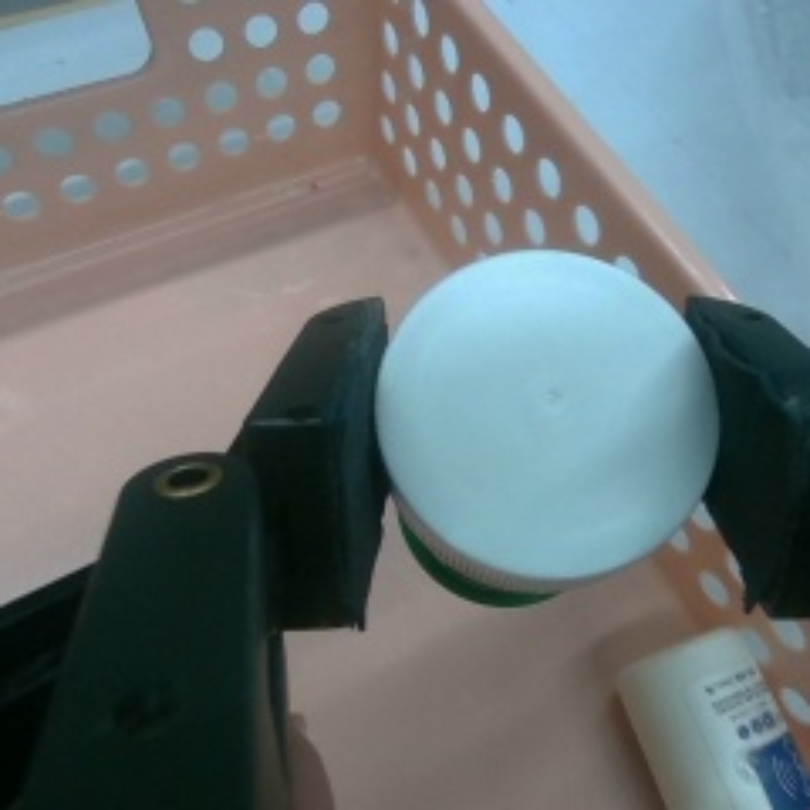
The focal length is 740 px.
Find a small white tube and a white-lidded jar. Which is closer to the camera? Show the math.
Small white tube: at (717, 744), depth ~ 14.7 cm
White-lidded jar: at (548, 416), depth ~ 7.6 cm
Comparison: 7.6 < 14.7
Closer: white-lidded jar
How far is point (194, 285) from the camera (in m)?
0.217
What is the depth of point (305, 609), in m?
0.075
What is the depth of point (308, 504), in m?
0.071
